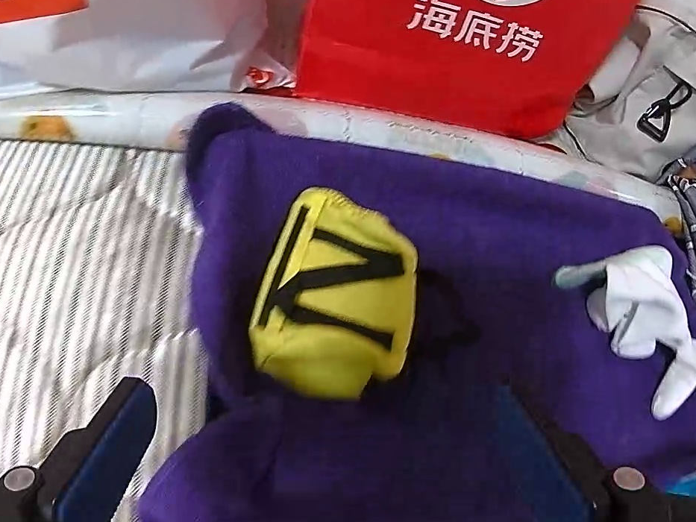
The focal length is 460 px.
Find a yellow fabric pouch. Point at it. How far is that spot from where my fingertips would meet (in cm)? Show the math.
Where the fingertips would meet: pixel (323, 377), depth ≈ 13.1 cm
Yellow fabric pouch: pixel (332, 293), depth ≈ 21.8 cm
Forward = object depth − fingertip depth = 21.8 − 13.1 = 8.7 cm
Right of the fingertips ≈ 0.4 cm
Down from the fingertips ≈ -1.8 cm
Distance = √(forward² + right² + down²) = √(8.7² + 0.4² + (-1.8)²) = 8.9 cm
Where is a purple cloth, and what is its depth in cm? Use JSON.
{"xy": [481, 412], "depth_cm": 22.4}
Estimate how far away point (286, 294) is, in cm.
21.3
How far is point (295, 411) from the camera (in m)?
0.205
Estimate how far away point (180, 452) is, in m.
0.157
